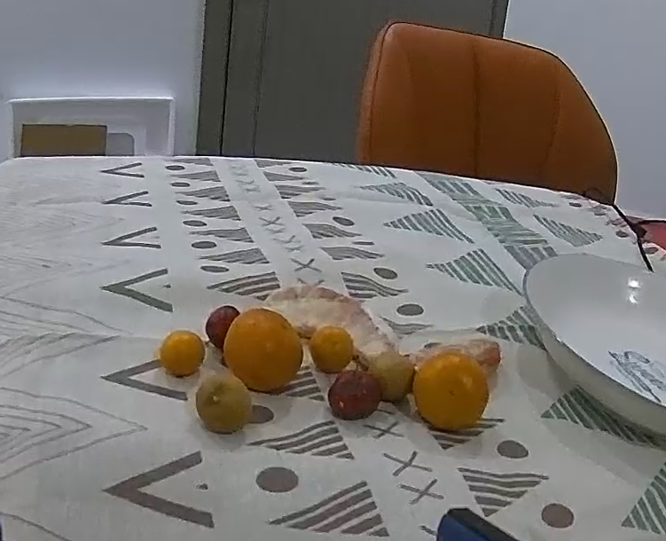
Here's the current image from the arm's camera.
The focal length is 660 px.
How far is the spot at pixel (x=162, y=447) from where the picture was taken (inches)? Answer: 11 in
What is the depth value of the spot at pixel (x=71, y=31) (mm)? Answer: 1622 mm
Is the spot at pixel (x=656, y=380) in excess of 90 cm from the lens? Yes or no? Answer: no
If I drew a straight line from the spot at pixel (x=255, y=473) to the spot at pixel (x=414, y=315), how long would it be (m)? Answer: 0.19 m
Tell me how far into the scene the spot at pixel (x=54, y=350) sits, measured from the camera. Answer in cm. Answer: 33 cm
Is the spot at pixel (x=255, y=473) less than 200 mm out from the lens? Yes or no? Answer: no
